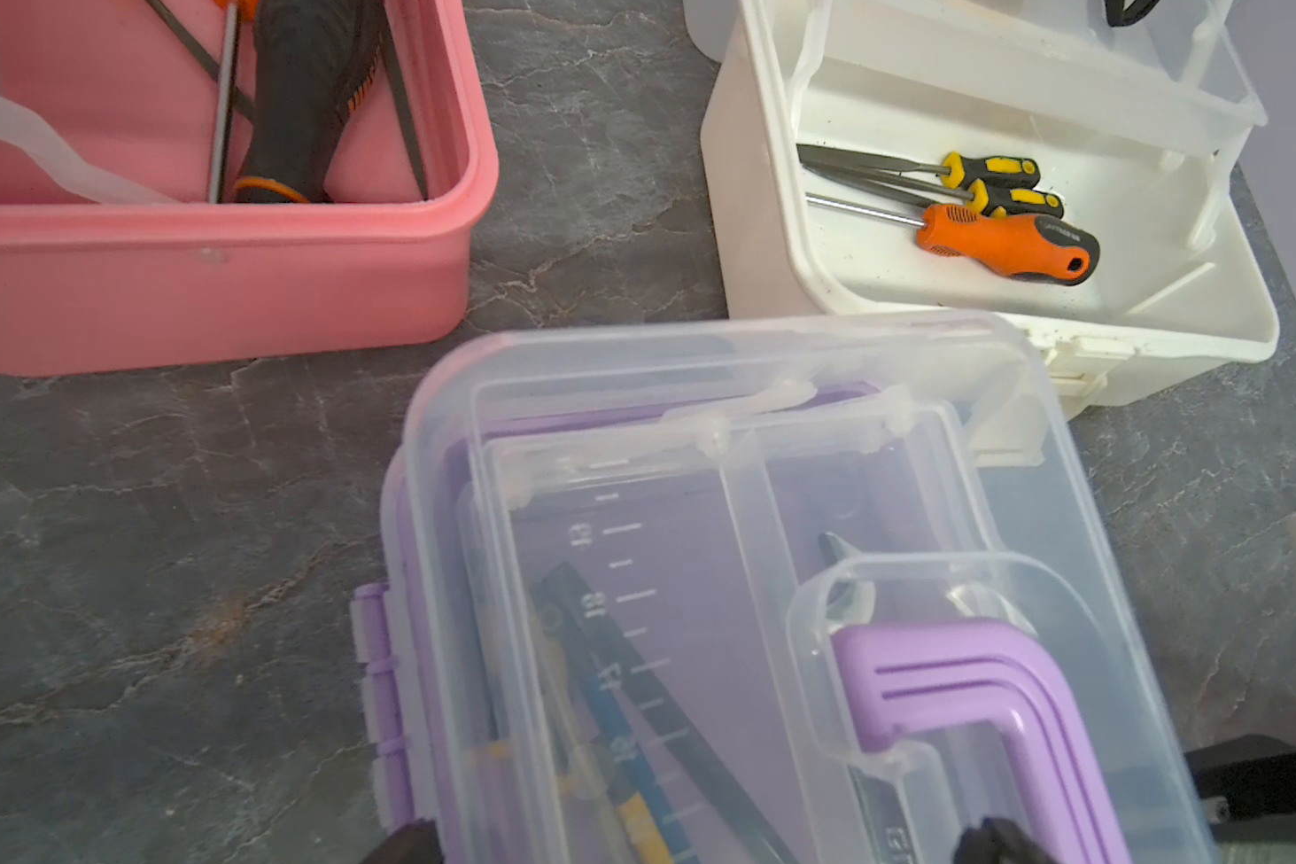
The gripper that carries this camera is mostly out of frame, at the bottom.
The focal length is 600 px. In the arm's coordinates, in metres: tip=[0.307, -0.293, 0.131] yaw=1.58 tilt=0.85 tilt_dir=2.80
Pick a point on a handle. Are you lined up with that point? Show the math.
Handle: pixel (966, 676)
Spot straight below the gripper: (564, 789)
Error right in the picture ≈ 0.048 m
Error up in the picture ≈ 0.027 m
Picture right, in the arm's axes = (cos(yaw), sin(yaw)) = (cos(1.58), sin(1.58)) = (-0.009, 1.000)
Picture up, in the arm's axes = (-sin(yaw), cos(yaw)) = (-1.000, -0.009)
Move = error right * picture right + error up * picture up = 0.048 * (-0.009, 1.000) + 0.027 * (-1.000, -0.009) = (-0.027, 0.048) m
New position = tip + move = (0.307, -0.293) + (-0.027, 0.048) = (0.280, -0.245) m
Distance to move = sqrt((-0.027)^2 + 0.048^2) = 0.055 m
Lined up (within 0.02 m)? 0.055 >= 0.02, so no
